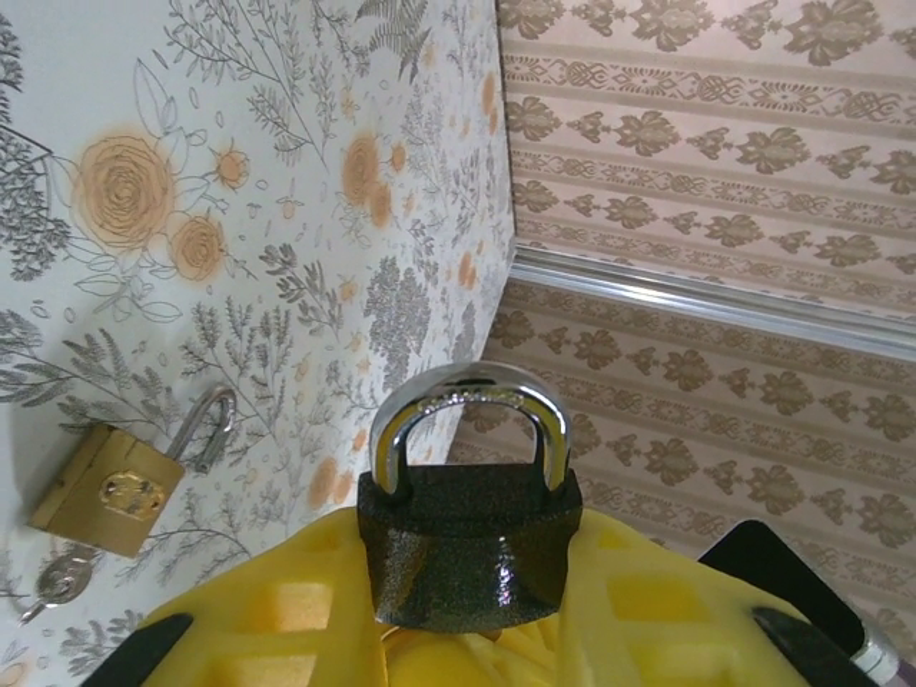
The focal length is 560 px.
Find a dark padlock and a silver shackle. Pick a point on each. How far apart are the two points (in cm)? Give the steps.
Dark padlock: pixel (470, 551), depth ≈ 8.0 cm
Silver shackle: pixel (474, 395), depth ≈ 7.9 cm
Gap across the image ≈ 2.3 cm
Depth gap = 8.0 − 7.9 = 0.1 cm
Total distance = √(gap across the image² + depth gap²) = √(2.3² + 0.1²) = 2.3 cm
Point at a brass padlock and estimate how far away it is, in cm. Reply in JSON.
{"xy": [108, 490], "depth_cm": 19.8}
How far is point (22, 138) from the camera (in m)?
0.159
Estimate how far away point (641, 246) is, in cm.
81.9
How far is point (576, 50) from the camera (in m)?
0.567
